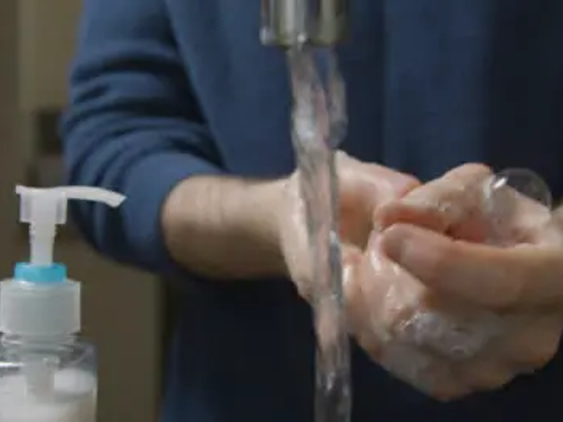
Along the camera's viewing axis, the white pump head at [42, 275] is 0.87 m out.
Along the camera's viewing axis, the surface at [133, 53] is 1.05 m out.
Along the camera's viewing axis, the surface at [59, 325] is 0.87 m out.
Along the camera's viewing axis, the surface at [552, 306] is 0.86 m out.
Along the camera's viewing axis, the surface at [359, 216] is 0.90 m out.
